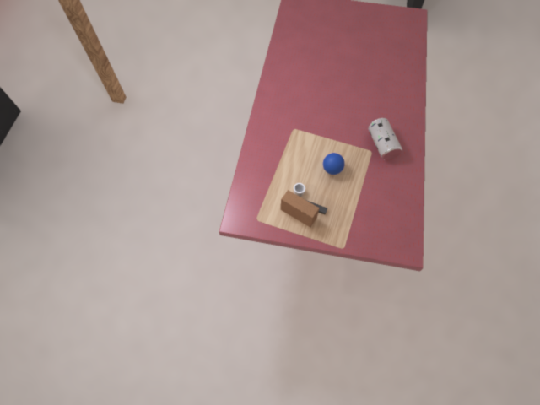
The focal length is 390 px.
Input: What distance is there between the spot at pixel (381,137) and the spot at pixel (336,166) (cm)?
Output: 18.0 cm.
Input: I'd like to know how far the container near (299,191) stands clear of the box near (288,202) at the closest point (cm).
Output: 2.6 cm.
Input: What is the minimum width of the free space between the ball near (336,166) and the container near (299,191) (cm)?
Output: 8.4 cm.
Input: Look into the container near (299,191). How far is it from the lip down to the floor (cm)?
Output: 2.6 cm.
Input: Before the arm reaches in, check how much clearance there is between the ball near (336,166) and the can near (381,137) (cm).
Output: 12.1 cm.
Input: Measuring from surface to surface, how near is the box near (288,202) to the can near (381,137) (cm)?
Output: 28.7 cm.
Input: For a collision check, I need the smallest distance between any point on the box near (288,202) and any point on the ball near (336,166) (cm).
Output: 13.7 cm.
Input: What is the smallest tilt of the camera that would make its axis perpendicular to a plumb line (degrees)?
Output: 64 degrees.
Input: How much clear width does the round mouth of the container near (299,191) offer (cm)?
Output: 2.8 cm.
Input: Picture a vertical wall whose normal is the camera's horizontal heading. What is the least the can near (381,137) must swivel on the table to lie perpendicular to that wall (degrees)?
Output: 15 degrees.
